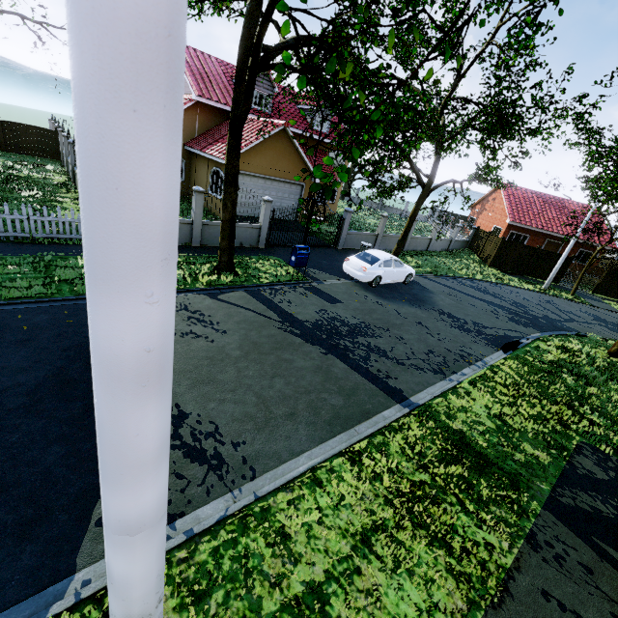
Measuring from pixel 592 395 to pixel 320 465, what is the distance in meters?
9.81

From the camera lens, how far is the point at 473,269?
24688mm

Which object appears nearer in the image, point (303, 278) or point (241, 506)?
point (241, 506)

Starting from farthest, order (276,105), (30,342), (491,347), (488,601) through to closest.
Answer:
1. (276,105)
2. (491,347)
3. (30,342)
4. (488,601)

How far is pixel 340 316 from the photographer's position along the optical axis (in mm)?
11156

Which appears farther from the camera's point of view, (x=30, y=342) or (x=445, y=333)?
(x=445, y=333)

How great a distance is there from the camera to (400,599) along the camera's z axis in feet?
12.9

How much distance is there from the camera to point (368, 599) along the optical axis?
3.77 meters

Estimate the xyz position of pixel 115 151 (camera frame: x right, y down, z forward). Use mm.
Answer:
(-420, -342, 670)

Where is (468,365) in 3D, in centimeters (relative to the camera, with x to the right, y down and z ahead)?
(526, 186, 1016)

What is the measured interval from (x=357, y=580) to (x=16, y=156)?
30.4 metres

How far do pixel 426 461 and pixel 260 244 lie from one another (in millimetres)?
12653

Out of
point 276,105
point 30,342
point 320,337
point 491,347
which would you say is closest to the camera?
point 30,342

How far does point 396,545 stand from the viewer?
4.48 m

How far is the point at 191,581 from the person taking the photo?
3.58 metres

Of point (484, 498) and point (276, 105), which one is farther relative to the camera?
point (276, 105)

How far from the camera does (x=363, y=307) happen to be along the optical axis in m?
12.4

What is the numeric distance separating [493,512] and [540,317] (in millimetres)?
15475

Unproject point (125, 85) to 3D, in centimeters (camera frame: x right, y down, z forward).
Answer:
(-37, -45, 62)

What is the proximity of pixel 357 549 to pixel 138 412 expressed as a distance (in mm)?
4682

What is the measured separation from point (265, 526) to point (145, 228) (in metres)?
4.90

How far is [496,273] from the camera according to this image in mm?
24844

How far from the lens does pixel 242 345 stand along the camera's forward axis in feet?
26.8
